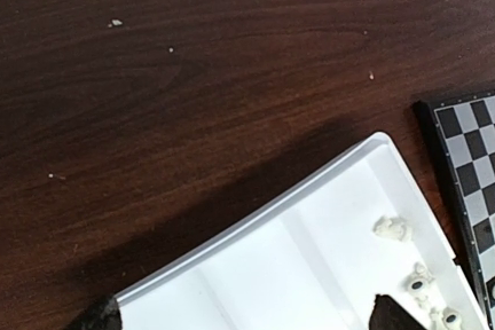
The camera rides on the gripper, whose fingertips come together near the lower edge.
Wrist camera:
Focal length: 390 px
Question: How far am I from the white plastic tray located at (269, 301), measured at the fingertips (metres)? Answer in JSON.
Answer: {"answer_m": 0.201}

Question: How far am I from the board located at (490, 152), measured at the fingertips (metres)? Answer in JSON.
Answer: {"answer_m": 0.396}

